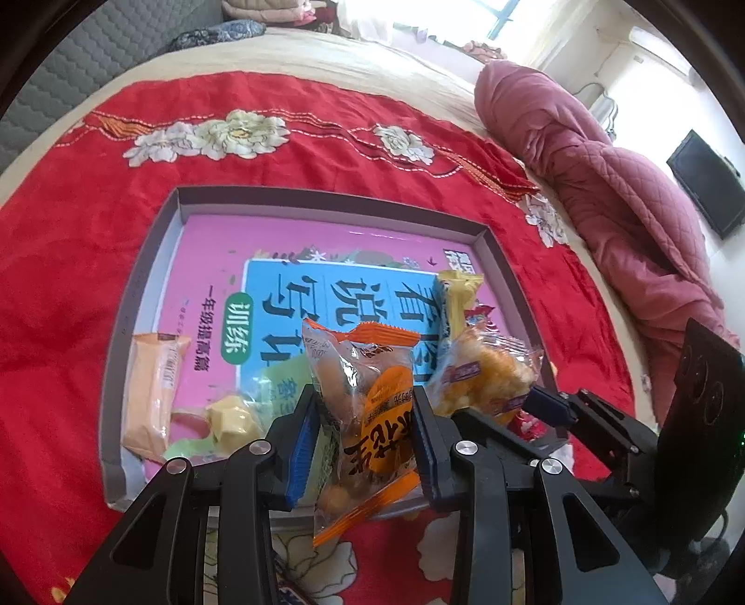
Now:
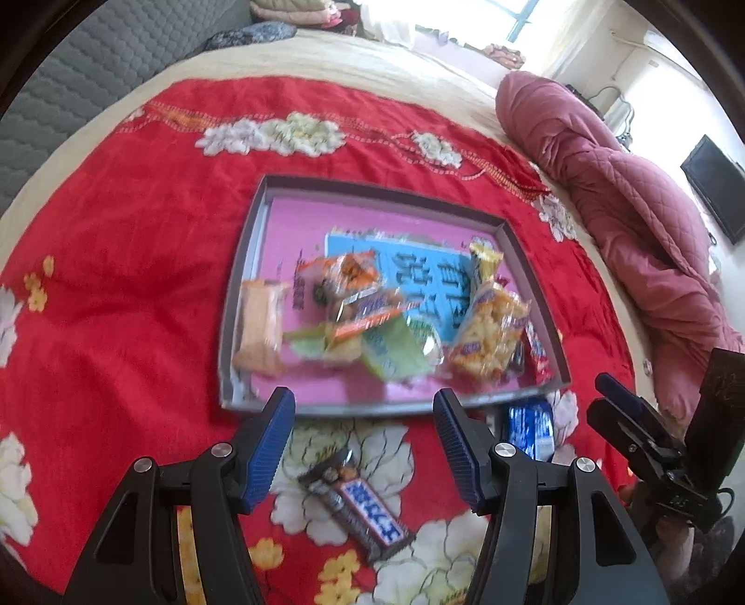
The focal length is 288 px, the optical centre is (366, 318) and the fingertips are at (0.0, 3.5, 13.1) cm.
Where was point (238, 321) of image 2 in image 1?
[126, 392]
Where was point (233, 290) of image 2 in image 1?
[115, 349]
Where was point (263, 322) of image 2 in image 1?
[146, 399]
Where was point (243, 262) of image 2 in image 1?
[137, 305]
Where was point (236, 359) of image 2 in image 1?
[125, 443]
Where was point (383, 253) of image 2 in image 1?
[321, 282]
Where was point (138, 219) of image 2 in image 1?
[48, 253]
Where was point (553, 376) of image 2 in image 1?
[544, 433]
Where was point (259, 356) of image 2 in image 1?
[146, 443]
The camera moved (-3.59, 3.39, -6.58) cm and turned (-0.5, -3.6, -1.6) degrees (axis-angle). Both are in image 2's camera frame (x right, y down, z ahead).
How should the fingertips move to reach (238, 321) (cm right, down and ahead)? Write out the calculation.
Match in image 1: (126, 392)
Lens distortion: too large to triangulate
Estimated depth ≈ 18.6 cm
Right of the camera ≈ -8.9 cm
Down from the camera ≈ 0.2 cm
Offset = (right, down, depth) - fingertips = (-8.9, 0.2, 18.6) - (0.0, 3.5, 13.1) = (-8.9, -3.3, 5.5) cm
Is that point where the fingertips would close? no
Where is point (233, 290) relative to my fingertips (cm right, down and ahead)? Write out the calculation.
Match in image 1: (115, 349)
Lens distortion: too large to triangulate
Estimated depth ≈ 18.6 cm
Right of the camera ≈ -9.4 cm
Down from the camera ≈ -2.0 cm
Offset = (right, down, depth) - fingertips = (-9.4, -2.0, 18.6) - (0.0, 3.5, 13.1) = (-9.4, -5.5, 5.5) cm
Is that point where the fingertips would close? no
